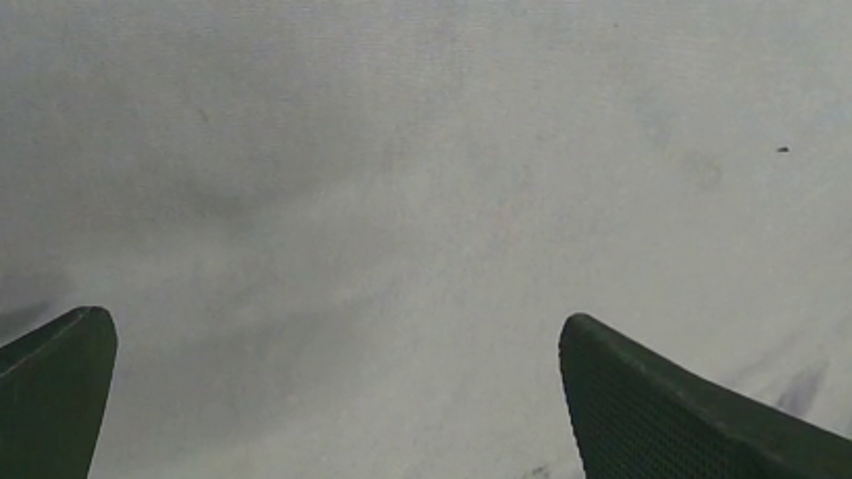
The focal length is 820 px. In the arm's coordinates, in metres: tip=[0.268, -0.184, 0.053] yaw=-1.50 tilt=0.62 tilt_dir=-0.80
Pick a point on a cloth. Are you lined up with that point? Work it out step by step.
Cloth: pixel (334, 51)
Where the gripper would land if lowered vertically: (257, 248)
Error right in the picture ≈ 0.017 m
Error up in the picture ≈ 0.041 m
Picture right, in the arm's axes = (cos(yaw), sin(yaw)) = (cos(-1.50), sin(-1.50)) = (0.071, -0.997)
Picture up, in the arm's axes = (-sin(yaw), cos(yaw)) = (0.997, 0.071)
Move = error right * picture right + error up * picture up = 0.017 * (0.071, -0.997) + 0.041 * (0.997, 0.071) = (0.042, -0.014) m
Goal = tip + move = (0.268, -0.184) + (0.042, -0.014) = (0.310, -0.198) m
Distance to move = sqrt(0.042^2 + (-0.014)^2) = 0.044 m
Lined up (within 0.02 m)? 0.044 >= 0.02, so no
